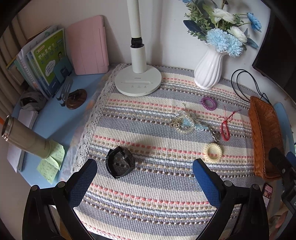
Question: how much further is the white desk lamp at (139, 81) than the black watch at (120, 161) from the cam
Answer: 9.1 centimetres

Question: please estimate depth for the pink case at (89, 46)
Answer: 31.9 centimetres

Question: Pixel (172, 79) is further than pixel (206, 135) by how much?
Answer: 9.3 centimetres

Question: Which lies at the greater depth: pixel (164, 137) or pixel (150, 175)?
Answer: pixel (164, 137)

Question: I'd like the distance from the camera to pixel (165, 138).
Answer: 27.9 centimetres

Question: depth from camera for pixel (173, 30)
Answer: 26.7 centimetres

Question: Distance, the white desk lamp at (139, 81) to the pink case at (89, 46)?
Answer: 25.7 centimetres

